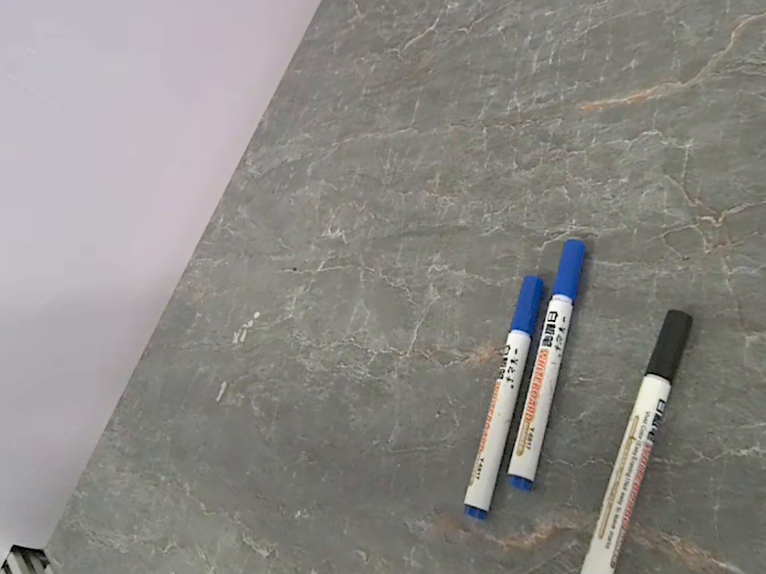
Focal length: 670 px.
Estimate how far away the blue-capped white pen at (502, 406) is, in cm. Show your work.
Actual size ≈ 13.8 cm
Edges: (473, 517), (537, 277)
Apparent size = √((537 - 473)² + (517 - 277)²) = 248 px
Depth = focal length × actual size / apparent size = 670 × 13.8 / 248 = 37.3 cm
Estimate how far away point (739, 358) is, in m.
0.326
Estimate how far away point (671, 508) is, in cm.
32.1
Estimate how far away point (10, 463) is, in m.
0.676
